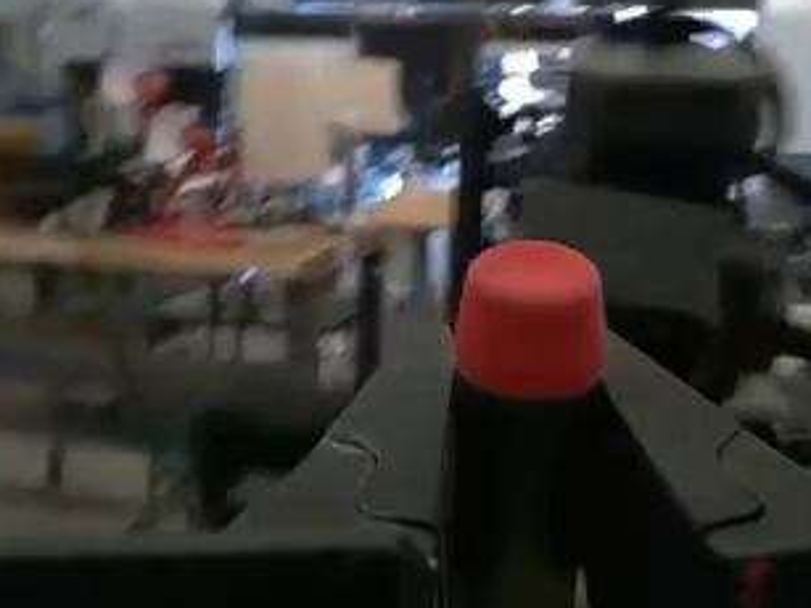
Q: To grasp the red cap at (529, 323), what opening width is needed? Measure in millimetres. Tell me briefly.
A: The physical width of the red cap at (529, 323) comes out to 14 mm.
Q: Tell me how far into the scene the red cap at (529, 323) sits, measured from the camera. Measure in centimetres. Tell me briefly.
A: From the lens, the red cap at (529, 323) is about 8.2 cm away.
